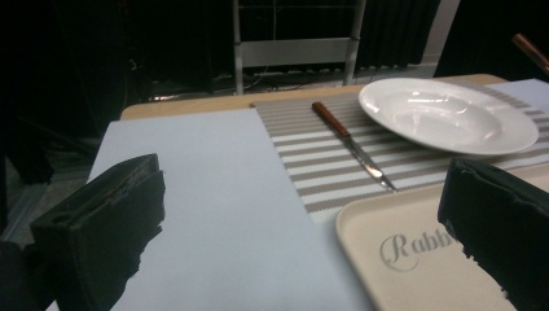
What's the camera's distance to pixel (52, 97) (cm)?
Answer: About 131.3 cm
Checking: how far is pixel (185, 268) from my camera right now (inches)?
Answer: About 8.4 in
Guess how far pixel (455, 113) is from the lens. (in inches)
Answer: About 16.2 in
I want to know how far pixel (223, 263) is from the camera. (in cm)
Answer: About 21.7 cm
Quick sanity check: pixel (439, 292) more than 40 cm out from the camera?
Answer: Nope
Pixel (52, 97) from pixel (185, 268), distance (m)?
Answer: About 1.514 m
